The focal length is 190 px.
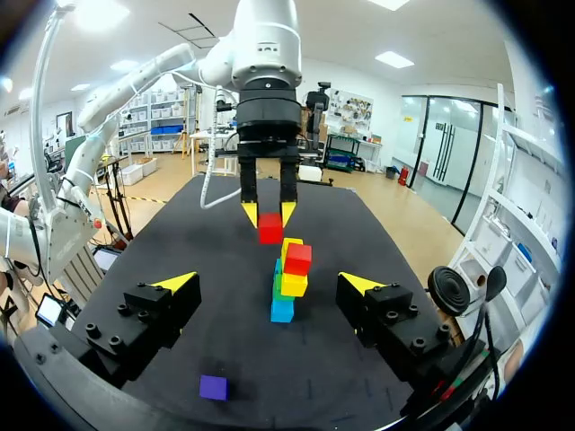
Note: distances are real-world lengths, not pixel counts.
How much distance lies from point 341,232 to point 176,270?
1.340 ft

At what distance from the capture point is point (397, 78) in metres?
3.107

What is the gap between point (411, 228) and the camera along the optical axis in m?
2.032

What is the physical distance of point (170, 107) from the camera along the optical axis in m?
3.575

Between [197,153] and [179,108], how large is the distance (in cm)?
123.7

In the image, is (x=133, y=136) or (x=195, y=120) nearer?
(x=133, y=136)

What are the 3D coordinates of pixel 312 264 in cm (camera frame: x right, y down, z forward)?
(7.6, 11.4, 37.3)

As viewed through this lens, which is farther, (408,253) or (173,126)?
(173,126)

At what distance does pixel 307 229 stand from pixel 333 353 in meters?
0.322

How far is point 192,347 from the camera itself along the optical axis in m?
0.190

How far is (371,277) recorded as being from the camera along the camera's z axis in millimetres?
344

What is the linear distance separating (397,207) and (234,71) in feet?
10.149

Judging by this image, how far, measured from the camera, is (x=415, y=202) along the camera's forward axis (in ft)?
9.391

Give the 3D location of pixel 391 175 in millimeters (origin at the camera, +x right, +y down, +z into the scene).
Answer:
(2872, -825, 4011)

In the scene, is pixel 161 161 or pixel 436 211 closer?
pixel 436 211

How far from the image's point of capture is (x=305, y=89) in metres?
3.673

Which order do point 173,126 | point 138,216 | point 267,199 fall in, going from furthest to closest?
point 173,126
point 138,216
point 267,199

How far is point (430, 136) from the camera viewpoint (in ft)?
9.523

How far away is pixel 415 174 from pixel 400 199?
1348mm

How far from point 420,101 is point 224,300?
5.064m

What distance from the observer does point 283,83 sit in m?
0.201

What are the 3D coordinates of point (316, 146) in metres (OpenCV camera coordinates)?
(0.594, -0.884, 2.557)

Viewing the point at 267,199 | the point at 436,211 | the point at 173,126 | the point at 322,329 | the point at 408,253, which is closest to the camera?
the point at 322,329
